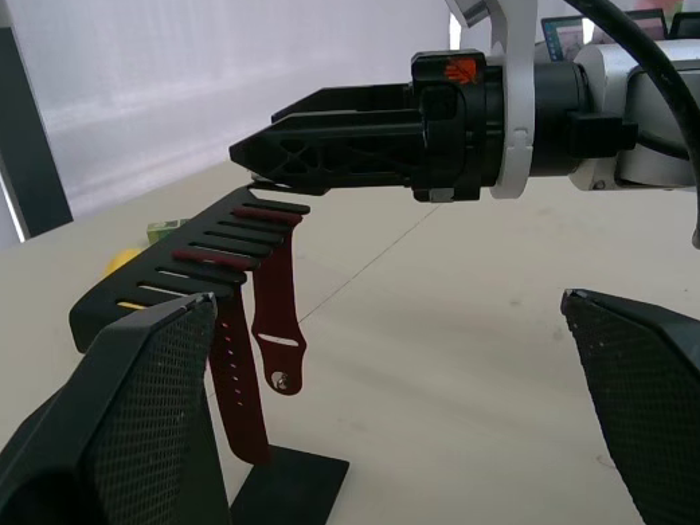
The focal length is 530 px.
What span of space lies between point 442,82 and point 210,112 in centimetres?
82.5

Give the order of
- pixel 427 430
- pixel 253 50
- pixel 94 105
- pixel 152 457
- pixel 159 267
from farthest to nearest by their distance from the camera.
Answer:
pixel 253 50
pixel 94 105
pixel 427 430
pixel 159 267
pixel 152 457

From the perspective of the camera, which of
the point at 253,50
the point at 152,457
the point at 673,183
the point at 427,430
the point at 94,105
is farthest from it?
the point at 253,50

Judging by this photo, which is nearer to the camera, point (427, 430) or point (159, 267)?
point (159, 267)

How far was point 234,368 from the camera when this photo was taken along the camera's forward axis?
0.182m

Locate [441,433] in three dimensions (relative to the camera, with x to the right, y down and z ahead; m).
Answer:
(0.056, 0.105, 0.329)

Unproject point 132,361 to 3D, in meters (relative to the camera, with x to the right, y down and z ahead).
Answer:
(-0.028, 0.013, 0.069)

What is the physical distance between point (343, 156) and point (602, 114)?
0.099 meters

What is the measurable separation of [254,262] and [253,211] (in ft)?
0.089

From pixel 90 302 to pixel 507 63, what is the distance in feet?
0.524

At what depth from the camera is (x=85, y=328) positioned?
146 millimetres

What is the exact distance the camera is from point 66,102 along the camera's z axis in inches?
29.44

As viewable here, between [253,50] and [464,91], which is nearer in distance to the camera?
[464,91]

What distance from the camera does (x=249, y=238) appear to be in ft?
0.608

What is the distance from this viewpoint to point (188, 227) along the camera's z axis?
19.1 cm

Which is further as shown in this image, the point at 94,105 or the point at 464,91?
the point at 94,105

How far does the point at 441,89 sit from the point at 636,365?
0.139m

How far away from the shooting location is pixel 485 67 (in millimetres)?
196

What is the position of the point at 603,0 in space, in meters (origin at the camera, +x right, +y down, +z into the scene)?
(0.075, -0.077, 0.154)

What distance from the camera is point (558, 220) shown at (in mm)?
592

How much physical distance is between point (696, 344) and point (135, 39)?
0.897 m

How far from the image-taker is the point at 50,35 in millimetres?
710

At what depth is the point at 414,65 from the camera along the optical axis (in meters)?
0.193
